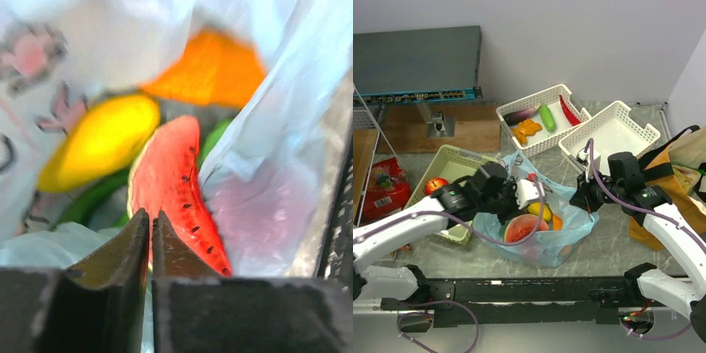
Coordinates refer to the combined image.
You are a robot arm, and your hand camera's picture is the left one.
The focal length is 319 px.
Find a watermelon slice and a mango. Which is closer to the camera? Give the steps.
Watermelon slice: pixel (170, 177), depth ≈ 22.0 cm
Mango: pixel (99, 140), depth ≈ 24.7 cm
Comparison: 22.0 < 24.7
Closer: watermelon slice
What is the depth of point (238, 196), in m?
0.220
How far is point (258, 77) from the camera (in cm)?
24.7
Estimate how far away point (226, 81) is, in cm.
25.3
